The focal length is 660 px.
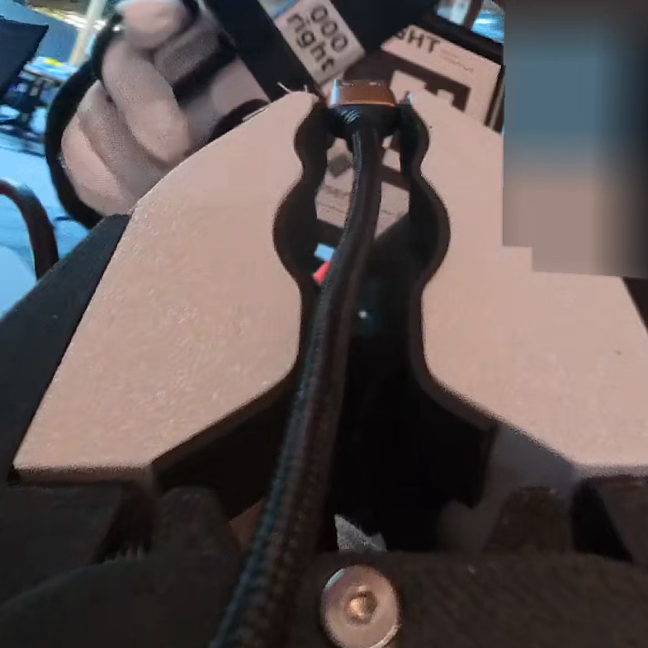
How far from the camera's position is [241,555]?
6.2 cm

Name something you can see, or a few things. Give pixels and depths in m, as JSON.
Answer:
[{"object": "metal-collared plug", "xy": [359, 94], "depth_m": 0.121}]

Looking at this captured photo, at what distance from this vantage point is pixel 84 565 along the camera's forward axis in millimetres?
64

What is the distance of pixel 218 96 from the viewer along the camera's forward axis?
0.861 ft

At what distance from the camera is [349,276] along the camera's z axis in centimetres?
9.0

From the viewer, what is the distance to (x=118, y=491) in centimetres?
6.9

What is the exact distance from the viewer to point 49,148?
28.0 centimetres

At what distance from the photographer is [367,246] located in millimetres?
96

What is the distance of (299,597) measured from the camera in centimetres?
5.8
